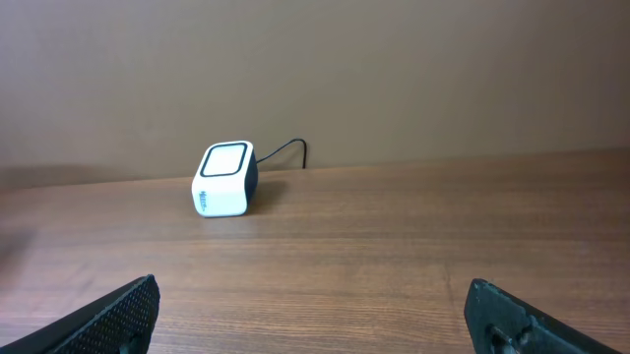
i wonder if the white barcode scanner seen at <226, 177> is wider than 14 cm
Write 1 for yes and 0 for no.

0

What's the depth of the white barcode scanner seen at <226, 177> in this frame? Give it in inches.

19.8 in

